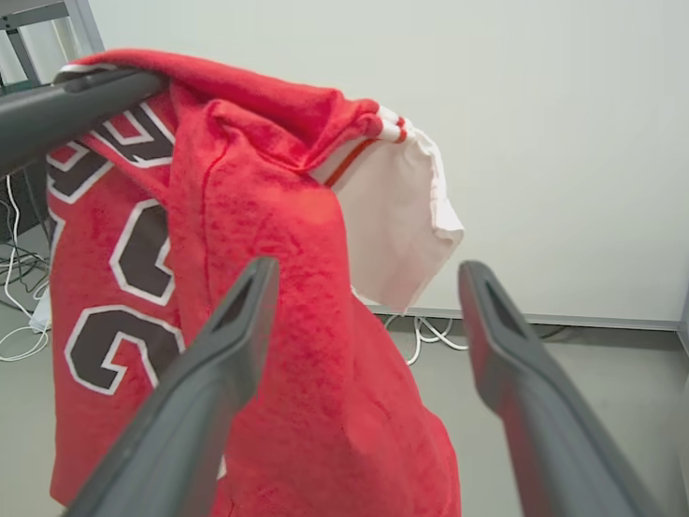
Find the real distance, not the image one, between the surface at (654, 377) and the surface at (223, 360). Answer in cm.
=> Approximately 85.6 centimetres.
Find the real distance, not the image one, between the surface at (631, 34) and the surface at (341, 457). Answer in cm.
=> Approximately 62.4 centimetres.
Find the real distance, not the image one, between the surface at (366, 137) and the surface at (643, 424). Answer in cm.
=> Approximately 73.1 centimetres.
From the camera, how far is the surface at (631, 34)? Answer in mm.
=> 531 millimetres, roughly.
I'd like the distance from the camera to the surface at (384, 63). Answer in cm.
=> It's 64.8 centimetres away.
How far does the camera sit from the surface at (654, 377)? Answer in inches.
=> I'd estimate 28.3 inches.
